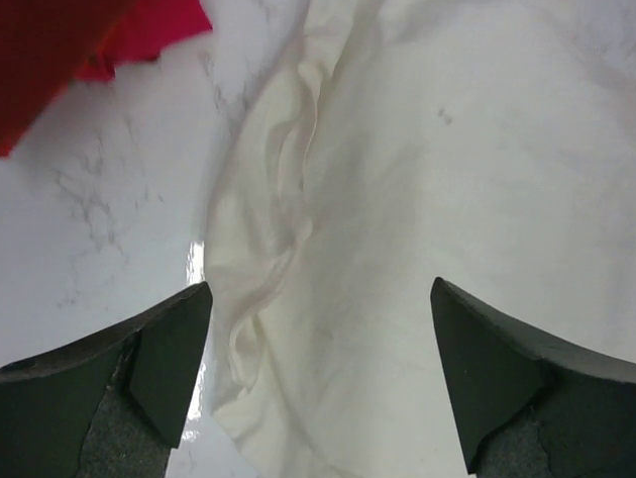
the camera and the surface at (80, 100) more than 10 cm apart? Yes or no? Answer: Yes.
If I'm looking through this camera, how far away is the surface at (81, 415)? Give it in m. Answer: About 0.071 m.
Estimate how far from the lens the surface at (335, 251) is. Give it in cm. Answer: About 37.0 cm.
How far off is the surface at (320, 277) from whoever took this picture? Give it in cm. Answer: About 36.8 cm.
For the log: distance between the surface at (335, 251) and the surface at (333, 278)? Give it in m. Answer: About 0.026 m.
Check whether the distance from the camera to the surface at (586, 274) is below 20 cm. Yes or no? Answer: No.
